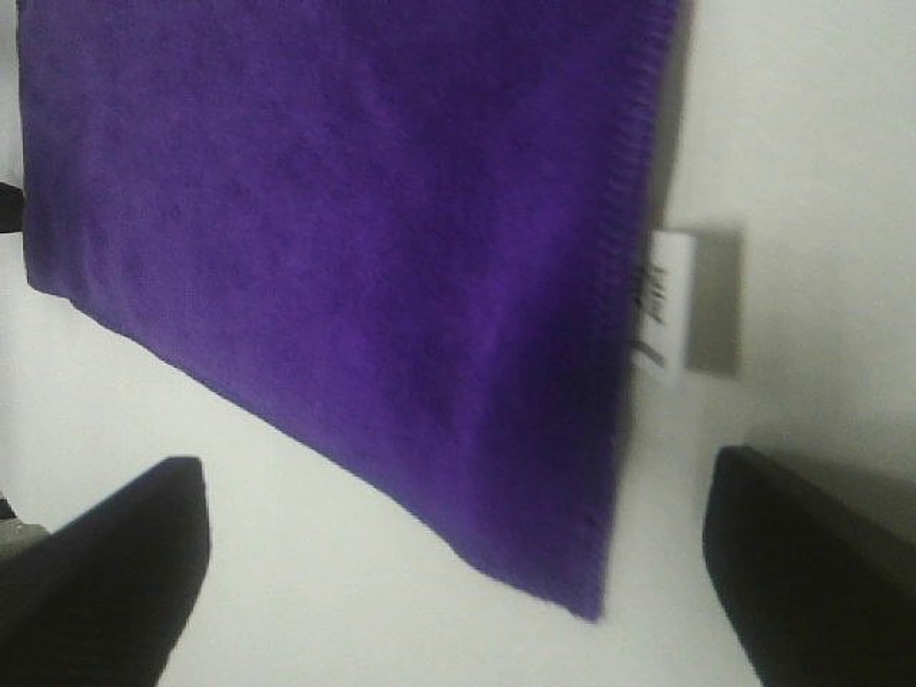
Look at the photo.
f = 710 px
to point at the small white tag how must the gripper move in left right and up down
Measure in metres. Roughly is fine. Just the number. Use signs: + is right and down. [0.03, -0.04]
